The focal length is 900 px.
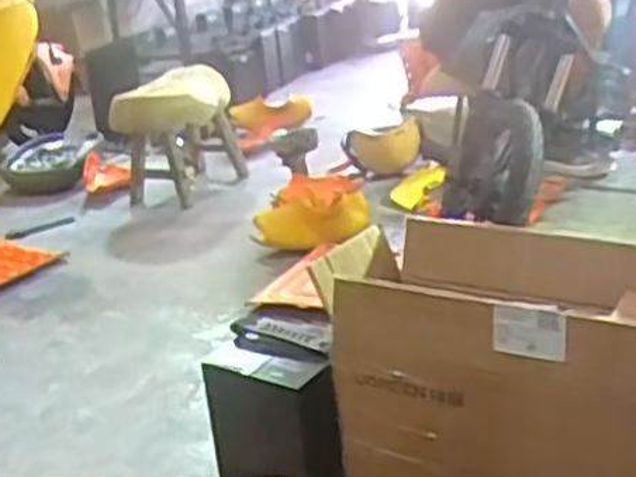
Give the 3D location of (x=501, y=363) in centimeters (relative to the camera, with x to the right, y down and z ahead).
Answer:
(17.7, 12.1, 87.6)

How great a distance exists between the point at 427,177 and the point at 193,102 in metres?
0.68

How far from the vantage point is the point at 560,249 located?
3.105 ft

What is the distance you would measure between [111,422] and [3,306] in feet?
1.20

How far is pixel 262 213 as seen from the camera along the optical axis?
1924 mm

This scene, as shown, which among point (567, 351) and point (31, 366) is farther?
point (31, 366)

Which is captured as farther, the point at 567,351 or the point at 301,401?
the point at 301,401

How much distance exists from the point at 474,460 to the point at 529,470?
0.06 metres

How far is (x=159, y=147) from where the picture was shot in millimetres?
1800

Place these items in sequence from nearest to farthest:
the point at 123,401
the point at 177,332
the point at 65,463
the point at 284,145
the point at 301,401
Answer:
the point at 301,401 → the point at 65,463 → the point at 123,401 → the point at 177,332 → the point at 284,145

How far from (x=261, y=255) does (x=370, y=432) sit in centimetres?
76.5

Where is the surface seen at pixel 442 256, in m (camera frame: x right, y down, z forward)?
(0.144, 0.021, 1.047)

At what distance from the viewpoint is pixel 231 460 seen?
105.6 cm

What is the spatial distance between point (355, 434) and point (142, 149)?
0.95m

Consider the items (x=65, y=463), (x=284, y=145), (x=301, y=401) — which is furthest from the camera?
(x=284, y=145)

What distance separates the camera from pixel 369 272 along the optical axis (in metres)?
0.95

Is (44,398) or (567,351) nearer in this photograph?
(567,351)

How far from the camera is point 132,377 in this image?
1443mm

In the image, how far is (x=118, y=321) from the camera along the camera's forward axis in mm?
1566

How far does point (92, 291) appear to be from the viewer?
1646 mm

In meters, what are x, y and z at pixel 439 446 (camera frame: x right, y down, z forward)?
(0.130, 0.223, 0.970)

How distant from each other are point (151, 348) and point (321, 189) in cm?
49.9

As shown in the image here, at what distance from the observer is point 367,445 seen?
1018 mm
